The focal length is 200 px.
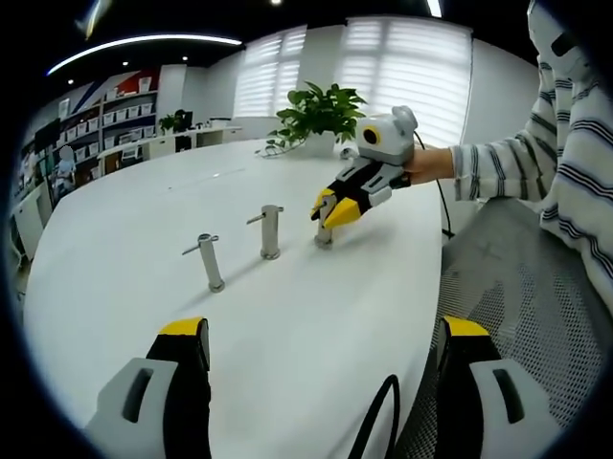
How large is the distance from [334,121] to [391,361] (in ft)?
2.836

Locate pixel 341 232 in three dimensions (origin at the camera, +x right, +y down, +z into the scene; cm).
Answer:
(3.3, -0.2, 32.7)

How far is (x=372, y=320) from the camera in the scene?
187 mm

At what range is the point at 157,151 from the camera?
1.872 m

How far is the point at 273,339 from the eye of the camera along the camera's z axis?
0.512ft

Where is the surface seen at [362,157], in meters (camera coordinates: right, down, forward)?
(0.064, -0.118, 0.292)

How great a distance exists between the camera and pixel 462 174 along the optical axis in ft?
0.814

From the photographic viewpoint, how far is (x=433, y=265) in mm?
281

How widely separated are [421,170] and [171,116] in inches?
137.50

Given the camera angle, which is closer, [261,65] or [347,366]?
[347,366]

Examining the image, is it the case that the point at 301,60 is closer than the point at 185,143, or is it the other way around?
the point at 301,60

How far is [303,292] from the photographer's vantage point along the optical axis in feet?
0.688

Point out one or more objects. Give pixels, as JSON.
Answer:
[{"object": "grey chair", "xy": [508, 288]}, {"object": "striped sleeve", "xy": [536, 163]}]

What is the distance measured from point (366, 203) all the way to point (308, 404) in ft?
0.734

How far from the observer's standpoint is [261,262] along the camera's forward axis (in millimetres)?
239

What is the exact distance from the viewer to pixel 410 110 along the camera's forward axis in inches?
8.36

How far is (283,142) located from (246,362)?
30.27 inches

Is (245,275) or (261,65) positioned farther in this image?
(261,65)
